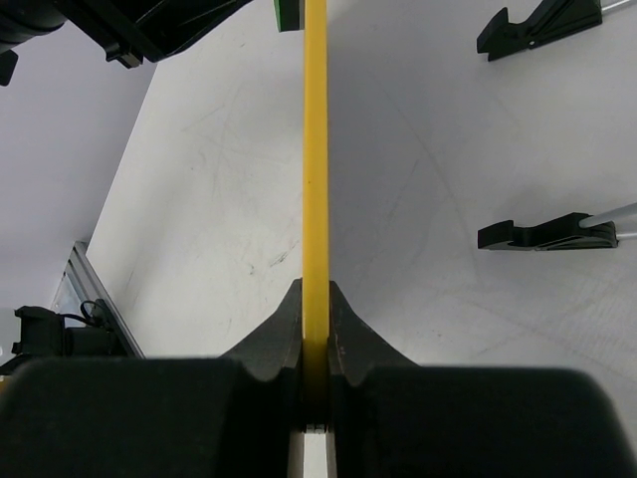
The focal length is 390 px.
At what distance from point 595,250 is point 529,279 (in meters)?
0.041

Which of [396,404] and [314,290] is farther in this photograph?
[314,290]

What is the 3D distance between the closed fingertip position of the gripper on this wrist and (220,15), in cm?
15.5

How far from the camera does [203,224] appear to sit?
50.6cm

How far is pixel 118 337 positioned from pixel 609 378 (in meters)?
0.592

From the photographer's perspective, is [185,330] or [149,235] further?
[149,235]

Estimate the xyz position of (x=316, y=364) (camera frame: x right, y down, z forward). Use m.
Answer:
(-0.001, 0.029, 0.093)

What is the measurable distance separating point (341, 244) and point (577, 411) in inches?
12.75

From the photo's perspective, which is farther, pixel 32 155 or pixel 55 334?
pixel 32 155

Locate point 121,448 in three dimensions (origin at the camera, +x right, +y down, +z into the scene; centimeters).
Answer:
(-1.5, 1.6, 2.9)

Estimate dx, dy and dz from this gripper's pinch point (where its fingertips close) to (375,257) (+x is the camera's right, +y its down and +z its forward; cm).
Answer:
(4.9, -0.6, 18.0)

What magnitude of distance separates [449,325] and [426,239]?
0.067 m

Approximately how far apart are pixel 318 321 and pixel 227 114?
481 millimetres

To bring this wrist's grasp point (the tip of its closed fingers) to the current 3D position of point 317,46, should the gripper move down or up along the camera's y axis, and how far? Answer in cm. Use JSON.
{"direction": "up", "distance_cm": 6.9}

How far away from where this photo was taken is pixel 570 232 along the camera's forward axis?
21.1cm

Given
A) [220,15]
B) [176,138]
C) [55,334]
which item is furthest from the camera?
[176,138]

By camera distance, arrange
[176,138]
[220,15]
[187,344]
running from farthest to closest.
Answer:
[176,138] > [187,344] > [220,15]

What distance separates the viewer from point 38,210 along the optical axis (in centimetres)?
73.0

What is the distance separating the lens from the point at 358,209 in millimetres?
350

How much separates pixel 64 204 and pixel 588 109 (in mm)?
844

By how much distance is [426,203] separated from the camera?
308 millimetres

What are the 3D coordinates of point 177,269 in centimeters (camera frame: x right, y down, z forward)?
(-19.3, 3.4, 52.8)

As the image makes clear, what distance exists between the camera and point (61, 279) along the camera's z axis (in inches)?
31.93

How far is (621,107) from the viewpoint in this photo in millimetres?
236

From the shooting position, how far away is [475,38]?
0.306m

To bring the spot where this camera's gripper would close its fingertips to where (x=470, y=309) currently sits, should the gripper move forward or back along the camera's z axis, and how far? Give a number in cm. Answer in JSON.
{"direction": "forward", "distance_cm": 12.2}

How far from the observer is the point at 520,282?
0.834ft
